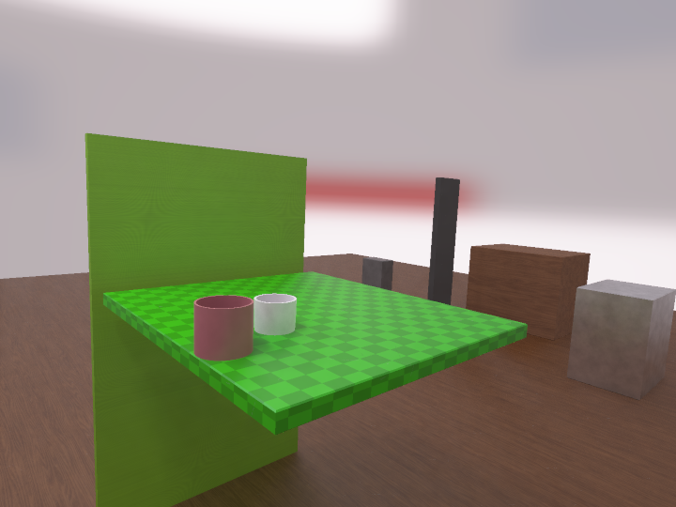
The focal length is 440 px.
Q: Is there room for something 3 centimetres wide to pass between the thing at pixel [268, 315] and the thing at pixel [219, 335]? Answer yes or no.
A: no
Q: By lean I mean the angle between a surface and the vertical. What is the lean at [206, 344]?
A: 0 deg
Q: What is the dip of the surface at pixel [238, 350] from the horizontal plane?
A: 90 deg
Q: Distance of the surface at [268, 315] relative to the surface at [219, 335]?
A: 13 centimetres
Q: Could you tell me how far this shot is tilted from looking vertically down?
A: 83 deg
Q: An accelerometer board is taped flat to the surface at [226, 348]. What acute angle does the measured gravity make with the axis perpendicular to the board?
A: 90 deg
